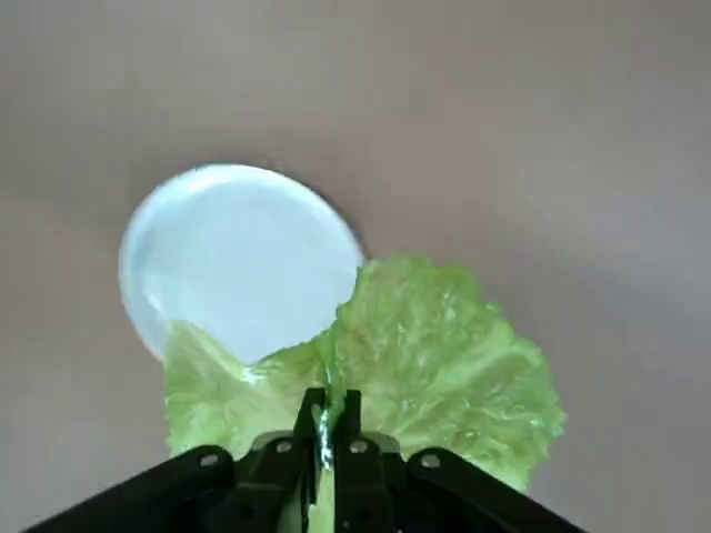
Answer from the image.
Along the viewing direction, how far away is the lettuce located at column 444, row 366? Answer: 17.9cm.
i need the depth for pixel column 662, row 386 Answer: 35.9cm.
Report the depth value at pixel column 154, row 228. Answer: 32.7cm.
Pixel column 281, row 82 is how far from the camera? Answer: 30.3cm.
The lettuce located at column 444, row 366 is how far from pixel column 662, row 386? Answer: 29.0cm.
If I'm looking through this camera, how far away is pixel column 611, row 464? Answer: 38.4cm.
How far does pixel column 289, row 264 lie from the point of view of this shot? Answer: 33.1cm.
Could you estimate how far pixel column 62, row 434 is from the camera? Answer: 40.4cm.
